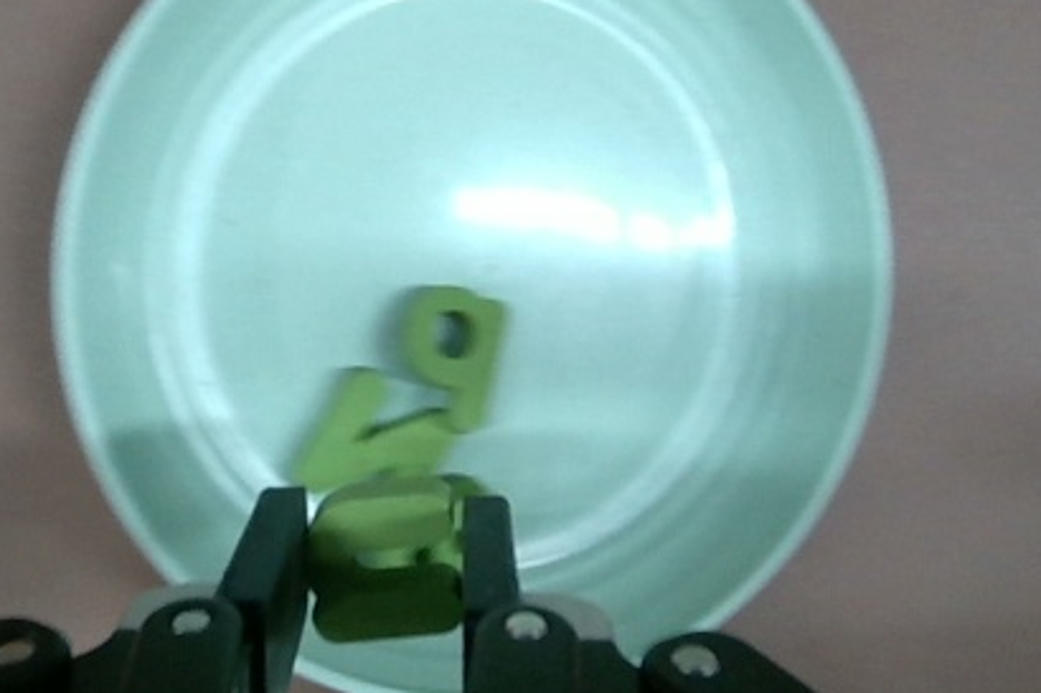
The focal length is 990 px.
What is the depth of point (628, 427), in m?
0.253
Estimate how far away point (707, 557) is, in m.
0.243
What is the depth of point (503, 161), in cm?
24.6
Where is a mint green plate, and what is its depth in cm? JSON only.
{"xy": [501, 69], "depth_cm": 24.5}
